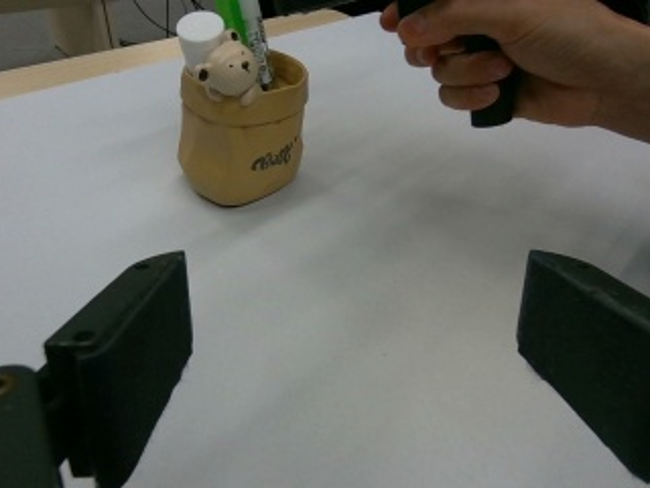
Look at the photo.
What depth would a depth sensor at the camera report for pixel 43,68, in centimeters? Tell me briefly.
=> Approximately 44.0cm.
Between pixel 569,295 and pixel 258,169, how far is it, in centimeters? Tell me briefly.
=> Around 21.9cm.
From the camera's viewpoint, is pixel 118,336 closer in than pixel 612,216? Yes or no?
=> Yes
Compared with pixel 258,169, is pixel 529,151 farther from the camera? Yes or no?
=> Yes
whats closer to the camera pixel 512,80 or pixel 569,295
Answer in a sentence.
=> Pixel 569,295 is in front.
